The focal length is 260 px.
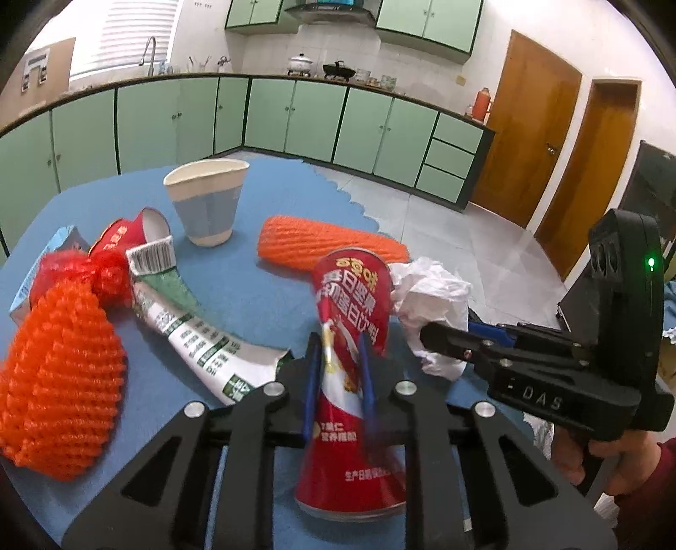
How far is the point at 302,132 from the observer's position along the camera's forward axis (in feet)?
6.506

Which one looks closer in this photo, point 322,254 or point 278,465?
point 278,465

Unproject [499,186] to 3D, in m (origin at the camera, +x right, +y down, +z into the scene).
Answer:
(1.659, -0.958, 2.240)

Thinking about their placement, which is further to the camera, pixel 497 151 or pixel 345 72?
pixel 497 151

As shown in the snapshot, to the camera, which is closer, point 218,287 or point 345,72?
point 218,287

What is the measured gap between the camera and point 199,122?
1.480 m

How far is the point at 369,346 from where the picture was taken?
0.103 metres

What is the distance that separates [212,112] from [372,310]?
2206 millimetres

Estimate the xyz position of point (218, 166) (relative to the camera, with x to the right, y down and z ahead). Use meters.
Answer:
(-0.115, -0.104, 0.209)

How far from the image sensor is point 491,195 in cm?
232.4

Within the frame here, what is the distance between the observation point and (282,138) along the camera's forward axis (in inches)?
81.00

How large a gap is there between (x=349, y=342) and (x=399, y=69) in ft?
8.914

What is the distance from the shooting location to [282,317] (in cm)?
18.5

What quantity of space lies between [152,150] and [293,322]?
5.801 ft

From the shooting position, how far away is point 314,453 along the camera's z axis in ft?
0.261

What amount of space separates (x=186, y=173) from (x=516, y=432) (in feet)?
0.894

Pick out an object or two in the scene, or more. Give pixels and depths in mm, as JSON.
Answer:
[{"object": "flattened green-and-white carton", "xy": [199, 334], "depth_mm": 127}, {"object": "crushed red can", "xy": [353, 381], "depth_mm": 91}, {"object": "paper cup", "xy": [207, 207], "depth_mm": 210}]

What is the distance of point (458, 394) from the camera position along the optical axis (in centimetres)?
16.1
